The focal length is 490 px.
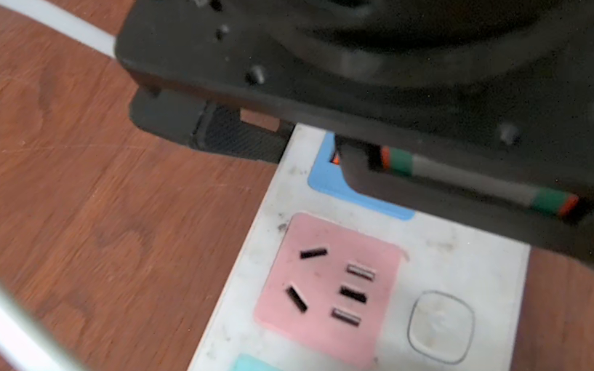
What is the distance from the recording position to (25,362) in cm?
6.2

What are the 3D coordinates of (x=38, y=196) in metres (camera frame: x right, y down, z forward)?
(-0.109, 0.004, 0.203)

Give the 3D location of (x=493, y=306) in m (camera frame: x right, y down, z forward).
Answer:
(0.053, 0.030, 0.134)

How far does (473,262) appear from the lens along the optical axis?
13.9cm

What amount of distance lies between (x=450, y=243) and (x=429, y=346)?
2.8 cm

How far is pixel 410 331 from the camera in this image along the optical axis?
0.434ft

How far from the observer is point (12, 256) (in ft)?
0.628

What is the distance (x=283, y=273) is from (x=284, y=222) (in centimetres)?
1.5

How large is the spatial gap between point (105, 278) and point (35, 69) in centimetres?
12.1

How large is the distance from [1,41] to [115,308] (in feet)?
0.545

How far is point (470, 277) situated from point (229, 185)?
95 millimetres

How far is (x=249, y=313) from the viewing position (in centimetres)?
13.9

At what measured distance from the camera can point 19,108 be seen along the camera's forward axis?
23.0cm

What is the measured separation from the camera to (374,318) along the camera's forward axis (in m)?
0.135

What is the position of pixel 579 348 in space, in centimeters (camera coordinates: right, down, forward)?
(8.2, 4.4, 14.5)

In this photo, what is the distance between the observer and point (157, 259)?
0.181m

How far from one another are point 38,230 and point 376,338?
0.142 meters

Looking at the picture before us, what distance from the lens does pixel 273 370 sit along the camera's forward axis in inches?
5.19
